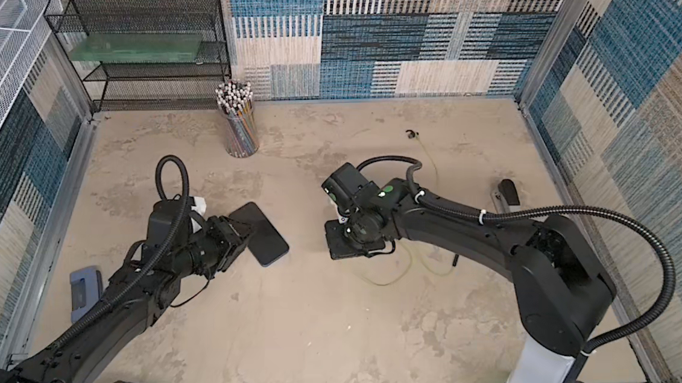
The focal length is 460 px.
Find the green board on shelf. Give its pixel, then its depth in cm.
(104, 48), 99.6 cm
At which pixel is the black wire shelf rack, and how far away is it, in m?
(135, 41), 1.089 m
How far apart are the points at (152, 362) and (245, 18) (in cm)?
75.1
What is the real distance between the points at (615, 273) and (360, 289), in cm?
53.8
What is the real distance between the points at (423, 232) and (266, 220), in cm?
45.2
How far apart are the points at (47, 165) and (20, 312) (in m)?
0.329
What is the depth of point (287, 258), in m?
0.950
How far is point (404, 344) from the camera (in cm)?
84.3
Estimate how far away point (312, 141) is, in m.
1.157
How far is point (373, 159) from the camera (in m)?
0.883
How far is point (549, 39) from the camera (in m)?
1.100
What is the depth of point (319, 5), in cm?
105.6
